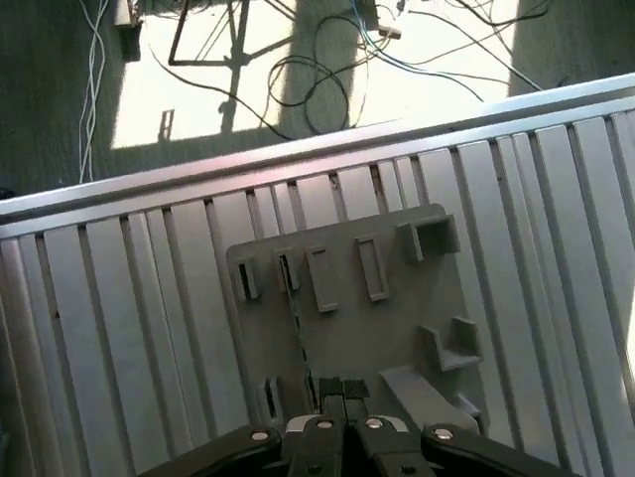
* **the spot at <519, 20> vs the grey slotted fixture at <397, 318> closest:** The grey slotted fixture at <397, 318>
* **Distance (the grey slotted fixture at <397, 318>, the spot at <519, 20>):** 132.3 cm
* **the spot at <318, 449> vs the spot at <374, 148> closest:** The spot at <318, 449>
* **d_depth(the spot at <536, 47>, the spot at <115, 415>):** 90.0 cm
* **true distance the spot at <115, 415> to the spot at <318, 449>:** 33.6 cm
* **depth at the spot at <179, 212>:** 36.5 cm
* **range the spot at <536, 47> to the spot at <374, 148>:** 122.5 cm
